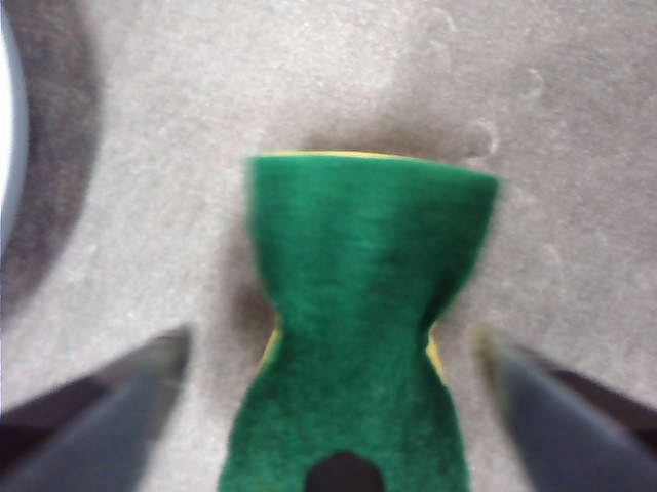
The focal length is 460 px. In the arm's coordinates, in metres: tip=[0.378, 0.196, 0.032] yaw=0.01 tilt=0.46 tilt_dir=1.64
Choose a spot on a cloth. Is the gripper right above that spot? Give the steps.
Cloth: pixel (364, 267)
Where the gripper would land: (336, 333)
Offset right in the picture ≈ 0.007 m
Offset up in the picture ≈ 0.019 m
Picture right, in the arm's axes = (cos(yaw), sin(yaw)) = (cos(0.01), sin(0.01)) = (1.000, 0.010)
Picture up, in the arm's axes = (-sin(yaw), cos(yaw)) = (-0.010, 1.000)
Move = offset right · picture right + offset up · picture up = 0.007 · (1.000, 0.010) + 0.019 · (-0.010, 1.000) = (0.007, 0.019) m
Target = tip + move = (0.378, 0.196) + (0.007, 0.019) = (0.385, 0.215) m
Distance to move = √(0.007² + 0.019²) = 0.02025 m
Lined up (within 0.02 m)? 0.02025 ≥ 0.02, so no
